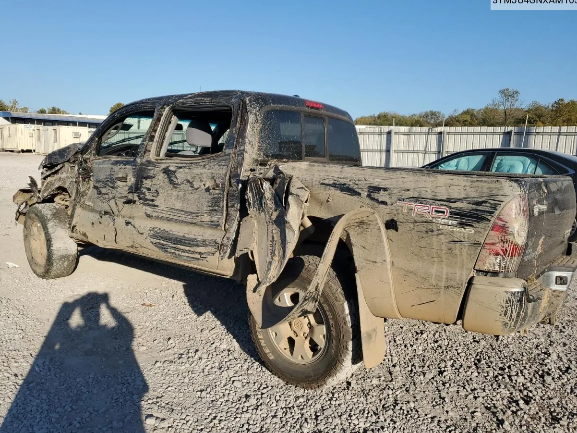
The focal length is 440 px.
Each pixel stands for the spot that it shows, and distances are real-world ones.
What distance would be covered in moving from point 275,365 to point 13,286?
3.48m

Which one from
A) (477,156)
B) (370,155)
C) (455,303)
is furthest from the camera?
(370,155)

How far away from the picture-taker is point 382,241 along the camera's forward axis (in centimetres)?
258

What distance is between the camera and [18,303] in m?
4.44

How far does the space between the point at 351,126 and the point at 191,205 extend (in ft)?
6.90

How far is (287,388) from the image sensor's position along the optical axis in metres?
3.07

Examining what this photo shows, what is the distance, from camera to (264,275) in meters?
2.85

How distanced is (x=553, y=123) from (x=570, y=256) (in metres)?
27.8

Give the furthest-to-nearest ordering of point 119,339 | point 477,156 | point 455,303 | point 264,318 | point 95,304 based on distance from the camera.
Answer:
point 477,156 > point 95,304 > point 119,339 > point 264,318 > point 455,303

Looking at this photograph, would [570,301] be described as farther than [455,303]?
Yes

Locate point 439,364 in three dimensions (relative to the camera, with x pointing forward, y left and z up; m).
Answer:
(3.35, -1.16, -1.13)

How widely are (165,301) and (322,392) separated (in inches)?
87.3

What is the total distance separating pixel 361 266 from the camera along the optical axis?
8.77 feet

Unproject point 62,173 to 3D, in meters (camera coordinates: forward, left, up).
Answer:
(5.06, 2.58, 0.49)

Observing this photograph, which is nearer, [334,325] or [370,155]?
[334,325]

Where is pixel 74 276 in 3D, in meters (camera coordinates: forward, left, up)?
(5.31, 2.56, -0.72)

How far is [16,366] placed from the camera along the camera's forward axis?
324 cm

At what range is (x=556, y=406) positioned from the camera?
9.13ft

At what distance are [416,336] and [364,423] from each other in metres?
1.33

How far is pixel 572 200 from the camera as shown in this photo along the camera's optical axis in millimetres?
3252

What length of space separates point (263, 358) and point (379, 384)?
84 centimetres

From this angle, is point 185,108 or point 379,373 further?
point 185,108

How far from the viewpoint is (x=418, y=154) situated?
17446 mm
